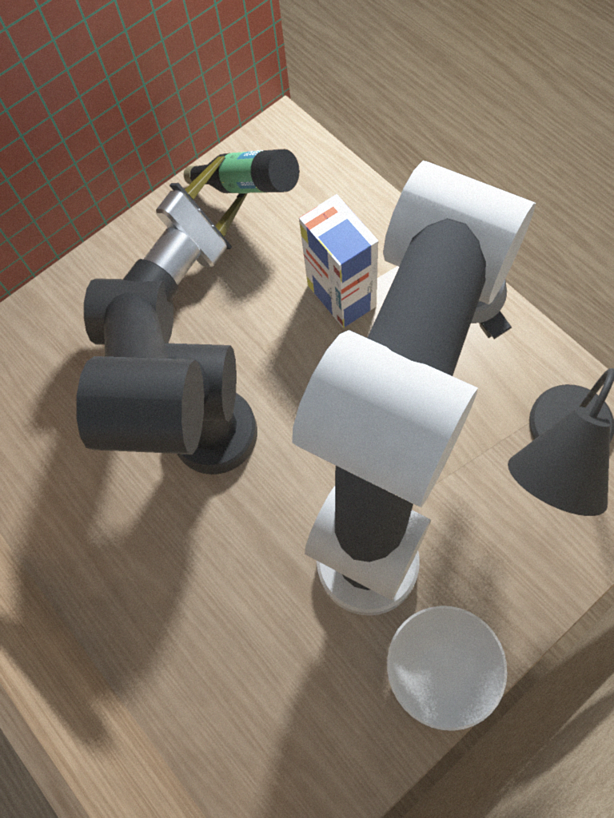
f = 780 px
Input: Not the pixel distance, the real one: how far is the bottle at pixel x=251, y=172 from the bowl at pixel x=447, y=668? Roughly is fine.
Output: 29 inches.
Input: Tell me the distance between the camera and the bottle at pixel x=251, y=172. Roughly is fine.
Output: 45 inches.
Input: camera to the bowl at pixel x=447, y=668 distance pls
Roughly is fine.
Output: 39 inches.
Input: Now determine: the box at pixel x=340, y=260 or pixel x=554, y=98, which is farther from the camera?
Output: Pixel x=554, y=98.
Input: Which one's nearer, pixel x=601, y=404 or pixel x=464, y=378?
Output: Pixel x=601, y=404.
Input: depth of pixel x=179, y=344
Roughly is fine.
Output: 38 inches.
